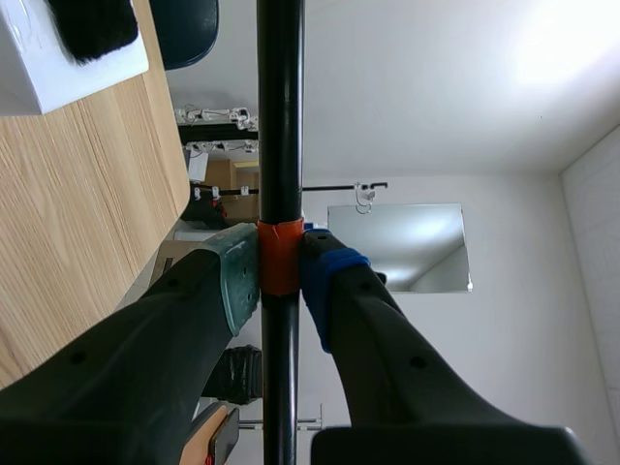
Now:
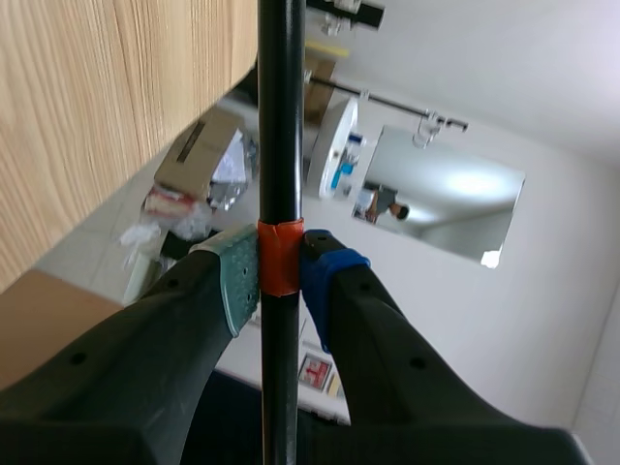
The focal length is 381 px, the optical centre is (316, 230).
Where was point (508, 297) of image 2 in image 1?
[495, 314]
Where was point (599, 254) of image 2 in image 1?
[551, 246]
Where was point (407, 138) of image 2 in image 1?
[352, 210]
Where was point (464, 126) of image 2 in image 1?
[385, 184]
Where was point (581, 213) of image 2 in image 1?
[520, 218]
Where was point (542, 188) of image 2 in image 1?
[479, 209]
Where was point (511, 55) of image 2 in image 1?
[401, 120]
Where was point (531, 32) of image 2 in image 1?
[405, 100]
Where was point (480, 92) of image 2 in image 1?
[392, 154]
